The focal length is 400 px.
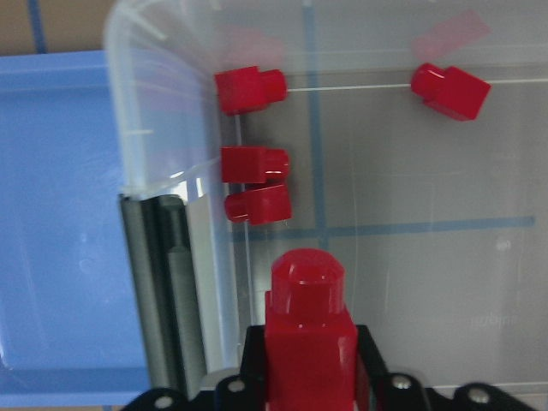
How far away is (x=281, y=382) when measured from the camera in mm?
139

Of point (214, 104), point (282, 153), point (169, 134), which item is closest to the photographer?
point (169, 134)

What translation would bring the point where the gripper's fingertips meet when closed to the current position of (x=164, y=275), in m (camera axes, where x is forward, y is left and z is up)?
(0.061, 0.074, 0.020)

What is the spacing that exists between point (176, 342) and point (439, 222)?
279mm

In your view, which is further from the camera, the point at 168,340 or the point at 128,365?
the point at 128,365

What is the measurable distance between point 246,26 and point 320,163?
0.479ft

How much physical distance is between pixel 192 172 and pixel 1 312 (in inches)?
11.56

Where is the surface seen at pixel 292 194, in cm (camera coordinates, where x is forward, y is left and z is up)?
(37.3, -1.5, 1.2)

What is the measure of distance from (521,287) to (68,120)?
477mm

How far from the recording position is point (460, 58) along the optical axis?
351 millimetres

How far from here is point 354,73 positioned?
0.36 meters

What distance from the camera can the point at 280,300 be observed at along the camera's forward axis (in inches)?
5.80

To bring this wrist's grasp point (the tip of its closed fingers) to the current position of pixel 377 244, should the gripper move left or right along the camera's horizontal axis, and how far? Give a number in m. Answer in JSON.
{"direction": "right", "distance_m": 0.087}

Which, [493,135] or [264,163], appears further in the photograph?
[493,135]

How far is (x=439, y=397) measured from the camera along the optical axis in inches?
4.45

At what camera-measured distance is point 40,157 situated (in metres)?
0.38

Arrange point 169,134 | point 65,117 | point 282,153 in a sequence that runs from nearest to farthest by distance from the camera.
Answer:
point 169,134, point 282,153, point 65,117

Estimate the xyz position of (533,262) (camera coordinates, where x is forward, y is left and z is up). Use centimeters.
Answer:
(40.2, -26.1, -5.6)

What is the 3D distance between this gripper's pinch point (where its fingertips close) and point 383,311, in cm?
27.5

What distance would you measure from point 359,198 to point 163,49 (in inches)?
8.91

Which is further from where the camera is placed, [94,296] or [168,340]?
[94,296]

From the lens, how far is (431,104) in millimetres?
349

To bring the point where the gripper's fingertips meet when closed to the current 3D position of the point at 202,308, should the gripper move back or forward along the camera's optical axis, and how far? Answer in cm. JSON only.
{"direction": "forward", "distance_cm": 10.0}

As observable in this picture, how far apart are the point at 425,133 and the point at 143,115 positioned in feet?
0.89

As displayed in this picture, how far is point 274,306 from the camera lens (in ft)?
0.50

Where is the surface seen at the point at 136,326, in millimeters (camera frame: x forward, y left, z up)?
(417, 147, -126)

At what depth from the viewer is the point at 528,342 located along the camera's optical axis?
0.42 metres
